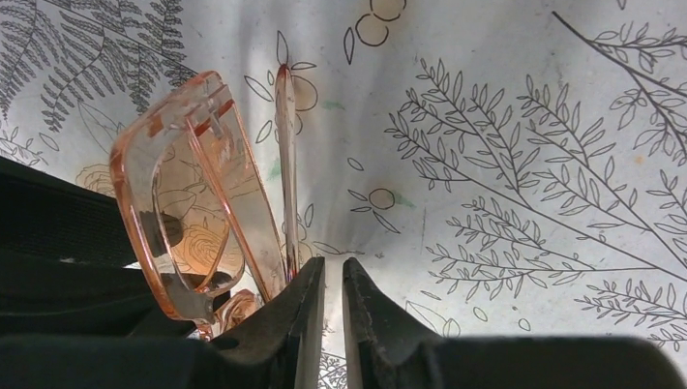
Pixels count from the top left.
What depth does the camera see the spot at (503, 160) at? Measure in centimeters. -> 12 centimeters
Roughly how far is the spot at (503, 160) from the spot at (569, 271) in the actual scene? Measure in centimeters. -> 4 centimeters
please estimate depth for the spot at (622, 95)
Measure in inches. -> 4 inches
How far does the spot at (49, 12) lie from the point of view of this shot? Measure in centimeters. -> 14 centimeters
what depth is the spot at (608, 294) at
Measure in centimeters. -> 13 centimeters
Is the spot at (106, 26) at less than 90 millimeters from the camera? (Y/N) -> N
